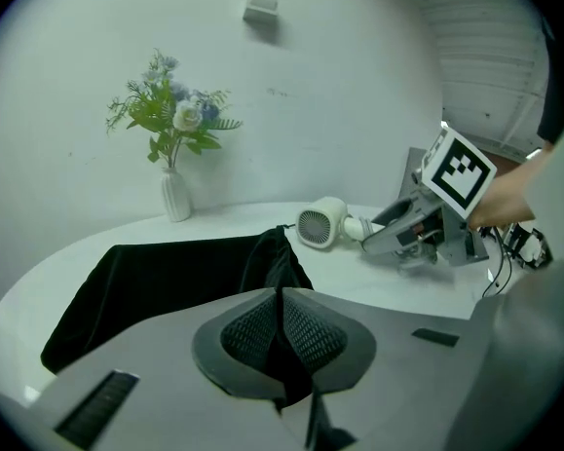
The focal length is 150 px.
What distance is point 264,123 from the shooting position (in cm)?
35.2

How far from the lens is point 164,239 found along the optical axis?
0.847ft

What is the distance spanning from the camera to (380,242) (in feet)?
0.593

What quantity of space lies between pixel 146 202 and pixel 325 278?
459 mm

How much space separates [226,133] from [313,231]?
326 millimetres

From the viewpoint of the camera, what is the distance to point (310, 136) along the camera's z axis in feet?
1.393

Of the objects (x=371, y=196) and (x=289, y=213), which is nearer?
(x=289, y=213)

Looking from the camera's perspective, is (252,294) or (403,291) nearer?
(252,294)

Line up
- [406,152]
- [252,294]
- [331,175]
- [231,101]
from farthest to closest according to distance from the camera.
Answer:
[406,152], [331,175], [231,101], [252,294]

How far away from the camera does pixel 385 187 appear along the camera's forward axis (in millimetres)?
723

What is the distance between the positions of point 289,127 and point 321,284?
16.58 inches

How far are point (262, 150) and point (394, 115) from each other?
0.734 metres

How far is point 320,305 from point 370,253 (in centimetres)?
16.0

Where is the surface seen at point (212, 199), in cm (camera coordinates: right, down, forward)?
(-19.8, -7.5, 39.3)

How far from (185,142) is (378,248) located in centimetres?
35.6

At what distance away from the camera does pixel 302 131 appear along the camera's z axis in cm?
40.6

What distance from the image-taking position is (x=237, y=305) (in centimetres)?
8.2

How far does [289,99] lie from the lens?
1.128 ft

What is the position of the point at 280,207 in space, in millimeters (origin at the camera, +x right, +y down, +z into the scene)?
(-6, -51, 427)

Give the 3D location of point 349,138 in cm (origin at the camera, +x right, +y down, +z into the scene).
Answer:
(26.1, -33.1, 48.6)

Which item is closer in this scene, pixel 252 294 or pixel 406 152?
pixel 252 294

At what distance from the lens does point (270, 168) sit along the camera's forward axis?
1.383 feet

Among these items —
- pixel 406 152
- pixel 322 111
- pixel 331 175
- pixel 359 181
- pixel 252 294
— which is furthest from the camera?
pixel 406 152
